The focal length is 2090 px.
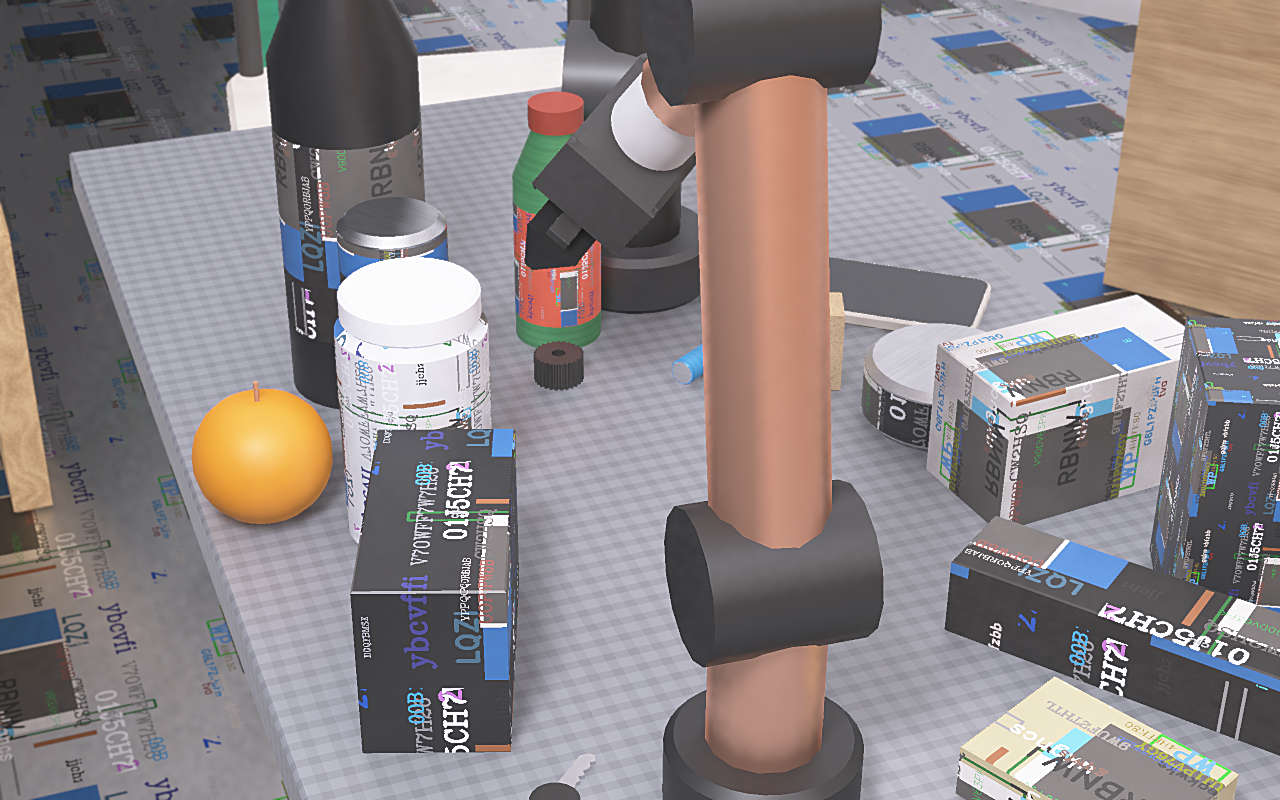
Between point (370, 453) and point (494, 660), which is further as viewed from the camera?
point (370, 453)

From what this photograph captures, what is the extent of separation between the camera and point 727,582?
2.466ft

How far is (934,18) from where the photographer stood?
12.706 ft

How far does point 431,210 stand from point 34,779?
1.211 m

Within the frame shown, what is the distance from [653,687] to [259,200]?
0.556m

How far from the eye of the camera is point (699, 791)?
0.803 metres

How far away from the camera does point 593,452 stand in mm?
1075

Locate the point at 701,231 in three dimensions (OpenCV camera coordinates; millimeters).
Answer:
(22, -59, 733)

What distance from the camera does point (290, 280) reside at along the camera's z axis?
1090mm

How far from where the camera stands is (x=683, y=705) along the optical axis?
844 mm

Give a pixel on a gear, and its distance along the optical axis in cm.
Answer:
(558, 365), 112.3 cm

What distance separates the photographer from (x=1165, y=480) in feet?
3.173

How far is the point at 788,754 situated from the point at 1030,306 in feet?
1.598

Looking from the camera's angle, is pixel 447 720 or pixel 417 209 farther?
pixel 417 209

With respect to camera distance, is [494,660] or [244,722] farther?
[244,722]

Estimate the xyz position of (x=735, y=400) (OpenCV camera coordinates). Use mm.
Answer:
(34, 0, 742)

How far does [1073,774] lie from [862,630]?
0.379ft

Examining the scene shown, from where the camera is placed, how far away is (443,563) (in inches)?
33.24
